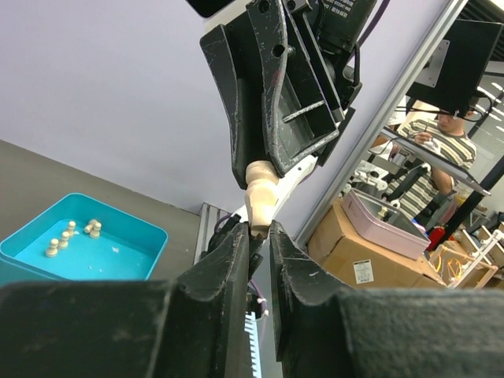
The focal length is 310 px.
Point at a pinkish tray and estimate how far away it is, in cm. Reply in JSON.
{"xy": [398, 234], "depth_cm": 74.2}
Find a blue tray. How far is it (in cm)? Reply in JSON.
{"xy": [128, 247], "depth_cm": 56.0}
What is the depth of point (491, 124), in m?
3.750
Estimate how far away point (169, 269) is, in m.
0.568
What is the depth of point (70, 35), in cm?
63.2
